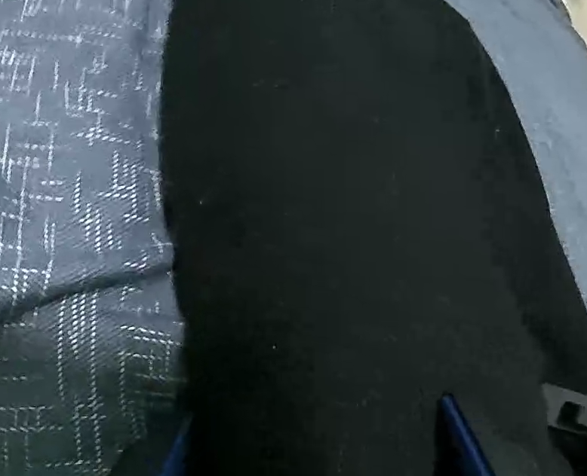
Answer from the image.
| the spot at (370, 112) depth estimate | 17.7 centimetres |
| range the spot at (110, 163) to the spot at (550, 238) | 20.8 centimetres |
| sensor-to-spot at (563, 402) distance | 17.2 centimetres |
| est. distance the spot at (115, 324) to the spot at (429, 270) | 10.7 centimetres |
